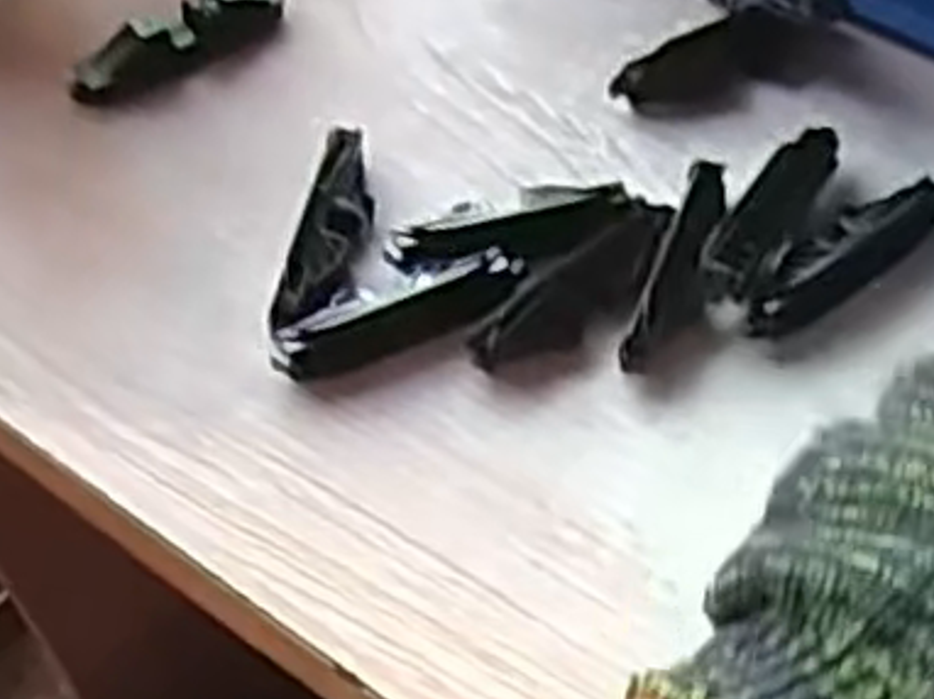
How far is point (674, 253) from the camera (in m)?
0.484
